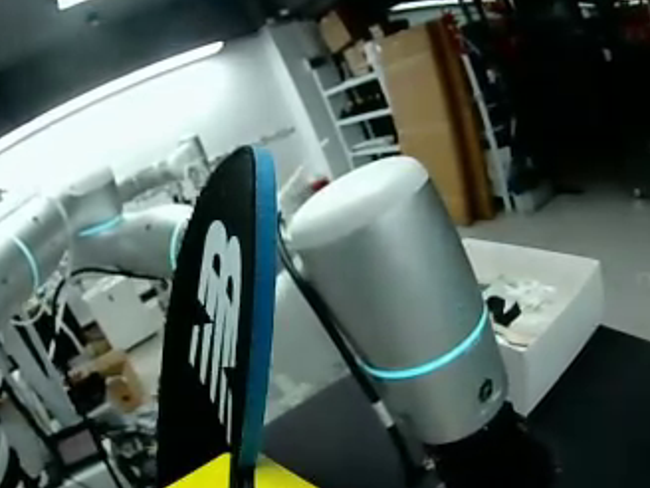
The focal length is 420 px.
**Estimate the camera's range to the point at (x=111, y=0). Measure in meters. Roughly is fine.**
approximately 3.60m

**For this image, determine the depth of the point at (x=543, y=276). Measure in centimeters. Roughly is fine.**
approximately 80cm

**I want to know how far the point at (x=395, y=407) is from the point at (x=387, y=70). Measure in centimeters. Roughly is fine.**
approximately 396cm

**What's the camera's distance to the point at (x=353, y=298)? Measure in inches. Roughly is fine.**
approximately 10in

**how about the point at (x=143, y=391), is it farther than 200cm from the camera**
yes

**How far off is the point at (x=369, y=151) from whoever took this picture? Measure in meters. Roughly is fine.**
approximately 5.15m

